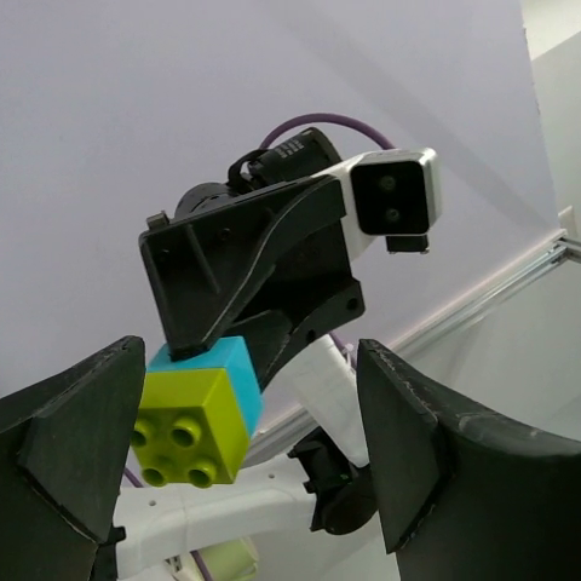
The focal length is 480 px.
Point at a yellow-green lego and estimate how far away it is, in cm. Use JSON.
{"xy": [190, 436], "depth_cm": 14.4}
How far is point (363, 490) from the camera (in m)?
0.47
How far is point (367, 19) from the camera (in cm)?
61.9
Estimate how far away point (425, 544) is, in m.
0.08
